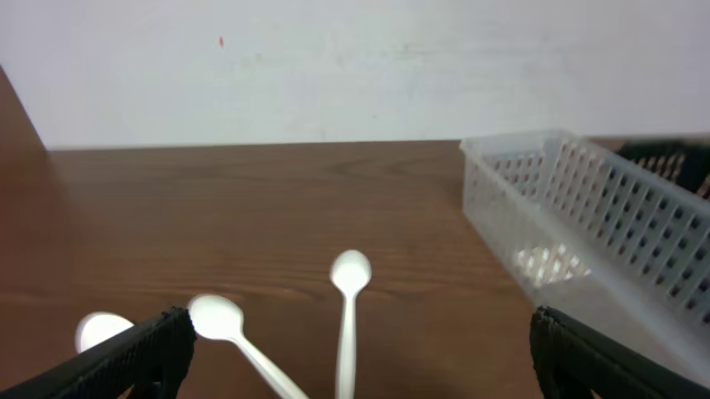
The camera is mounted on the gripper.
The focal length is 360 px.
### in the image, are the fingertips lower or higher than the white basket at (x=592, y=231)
Lower.

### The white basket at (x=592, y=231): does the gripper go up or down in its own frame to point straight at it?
Down.

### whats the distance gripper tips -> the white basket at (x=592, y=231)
13.8 inches.

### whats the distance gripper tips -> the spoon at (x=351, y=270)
9.9 inches.

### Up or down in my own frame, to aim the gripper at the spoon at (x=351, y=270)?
Down.

